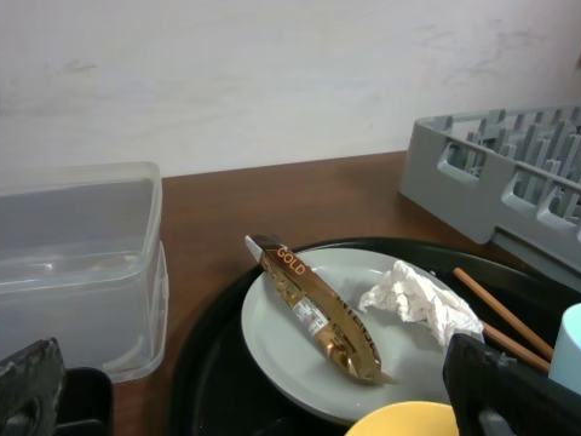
Suppose a hand presses on the camera-view right side of the white tissue and shoves it sideways; will the white tissue go away from the gripper or toward the gripper?
toward the gripper
If this image were projected onto a see-through screen, is the white tissue on the right or left for viewers behind the screen?
left
